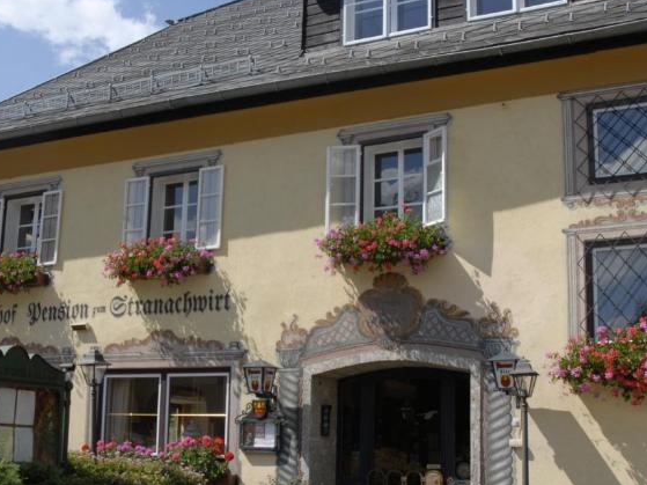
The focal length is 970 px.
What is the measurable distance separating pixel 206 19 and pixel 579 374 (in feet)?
32.3

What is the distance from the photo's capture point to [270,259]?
12060 mm

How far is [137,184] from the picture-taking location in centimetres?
1323

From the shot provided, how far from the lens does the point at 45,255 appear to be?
13.8 meters

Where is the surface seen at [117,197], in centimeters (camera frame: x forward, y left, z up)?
(1337, 286, 63)

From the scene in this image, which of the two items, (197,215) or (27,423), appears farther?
(197,215)

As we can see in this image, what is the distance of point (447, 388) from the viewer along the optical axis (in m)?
11.3

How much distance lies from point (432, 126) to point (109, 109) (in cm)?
454

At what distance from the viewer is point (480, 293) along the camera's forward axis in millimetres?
10708

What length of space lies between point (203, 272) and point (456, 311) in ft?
11.3

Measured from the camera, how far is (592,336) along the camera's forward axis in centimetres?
1005

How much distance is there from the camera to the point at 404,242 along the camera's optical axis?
1077 centimetres

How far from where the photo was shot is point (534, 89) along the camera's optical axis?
10886mm

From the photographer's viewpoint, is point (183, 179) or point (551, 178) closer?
point (551, 178)

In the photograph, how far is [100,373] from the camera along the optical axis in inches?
502

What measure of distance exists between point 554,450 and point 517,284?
179cm

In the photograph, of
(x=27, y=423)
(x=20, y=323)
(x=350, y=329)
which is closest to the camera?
(x=27, y=423)

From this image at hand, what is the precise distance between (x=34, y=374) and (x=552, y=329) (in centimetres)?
531

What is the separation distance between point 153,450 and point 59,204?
12.7 feet

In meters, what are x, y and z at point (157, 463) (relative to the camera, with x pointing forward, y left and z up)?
(9.51, 1.64, -2.20)

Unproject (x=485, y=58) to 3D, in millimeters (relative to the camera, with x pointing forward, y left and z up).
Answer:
(10873, -1782, 2027)

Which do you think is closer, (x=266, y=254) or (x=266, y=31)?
(x=266, y=254)

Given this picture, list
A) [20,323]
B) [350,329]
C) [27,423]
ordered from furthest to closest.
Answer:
[20,323], [350,329], [27,423]
